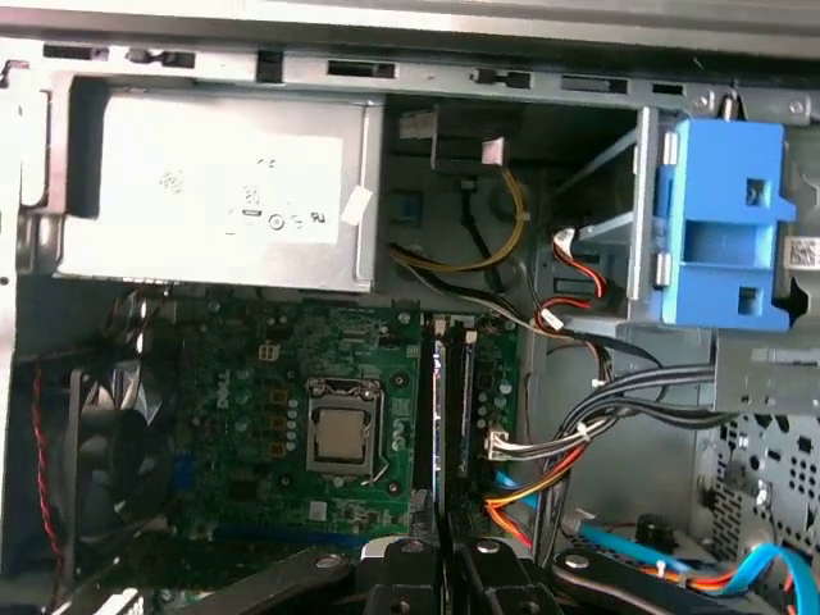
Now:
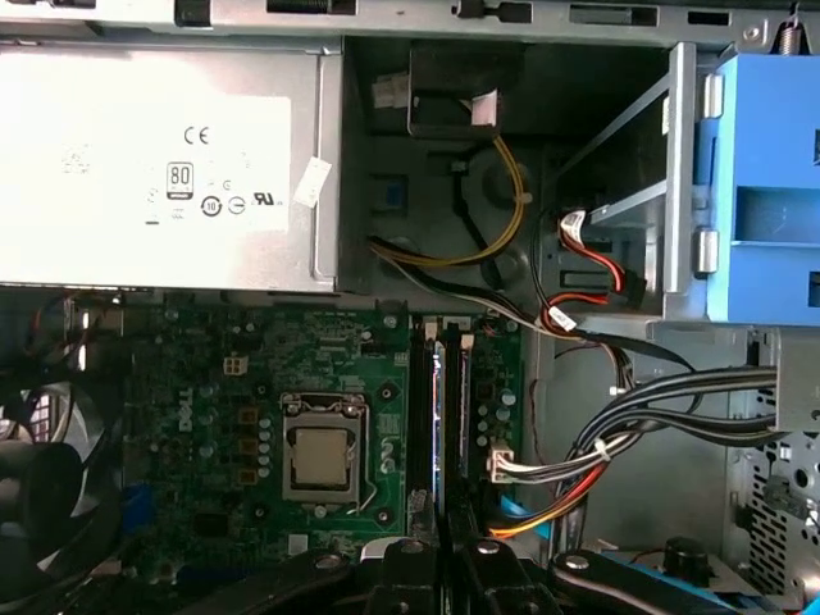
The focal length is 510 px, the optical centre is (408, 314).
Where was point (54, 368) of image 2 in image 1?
[122, 348]
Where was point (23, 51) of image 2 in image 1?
[133, 97]
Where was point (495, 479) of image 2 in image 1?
[491, 457]
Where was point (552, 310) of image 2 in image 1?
[544, 312]
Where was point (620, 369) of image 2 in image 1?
[602, 364]
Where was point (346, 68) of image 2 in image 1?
[385, 115]
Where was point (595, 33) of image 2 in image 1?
[580, 98]
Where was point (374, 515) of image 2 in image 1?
[385, 487]
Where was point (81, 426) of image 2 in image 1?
[141, 398]
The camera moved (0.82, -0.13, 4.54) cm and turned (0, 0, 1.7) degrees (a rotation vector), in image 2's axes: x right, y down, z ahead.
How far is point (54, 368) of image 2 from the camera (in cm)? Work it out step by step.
In image 1: (122, 348)
Lens distortion: small
Without the rotation = (122, 348) rotated by (0, 0, -1.7) degrees = (123, 356)
Shift in x = 123 - 54 = 69 px
Pixels from centre = 123 - 408 = -285 px
Depth = (focal length * move right - pixels from centre * move ahead) / shift = (510 * 0.82 - (-285) * 4.54) / 69 = (418.2 - (-1293.9)) / 69 = 1712.1 / 69 = 24.8 cm
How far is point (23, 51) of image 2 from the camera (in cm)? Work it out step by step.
In image 1: (133, 97)
Lens distortion: small
Without the rotation = (133, 97) rotated by (0, 0, -1.7) degrees = (127, 105)
Shift in x = 127 - 23 = 104 px
Pixels from centre = 127 - 408 = -281 px
Depth = (focal length * move right - pixels from centre * move ahead) / shift = (510 * 0.82 - (-281) * 4.54) / 104 = (418.2 - (-1275.74)) / 104 = 1693.94 / 104 = 16.3 cm
